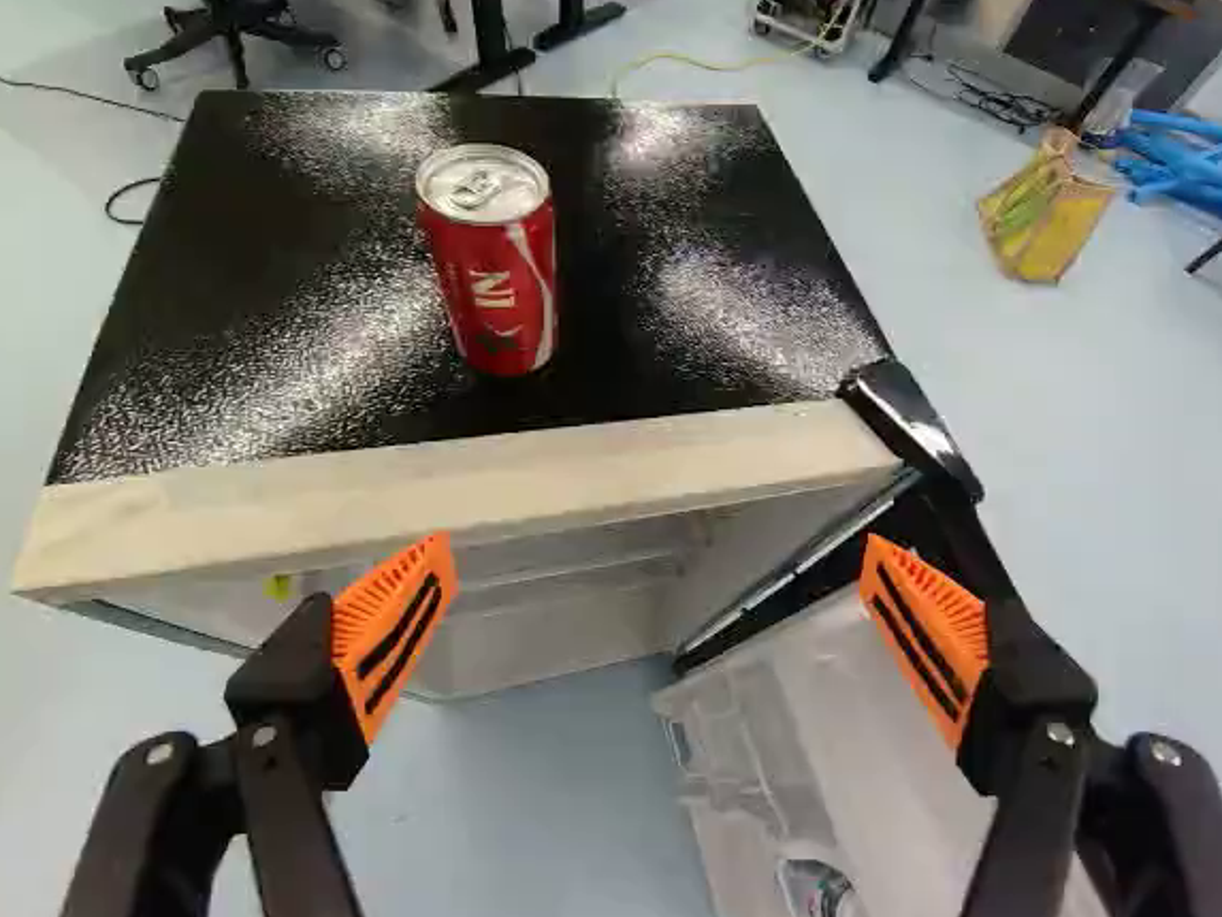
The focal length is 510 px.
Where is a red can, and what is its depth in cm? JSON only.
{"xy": [483, 192], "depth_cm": 22.8}
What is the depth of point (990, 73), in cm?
258.0
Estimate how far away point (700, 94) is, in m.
2.070
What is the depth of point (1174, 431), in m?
1.534
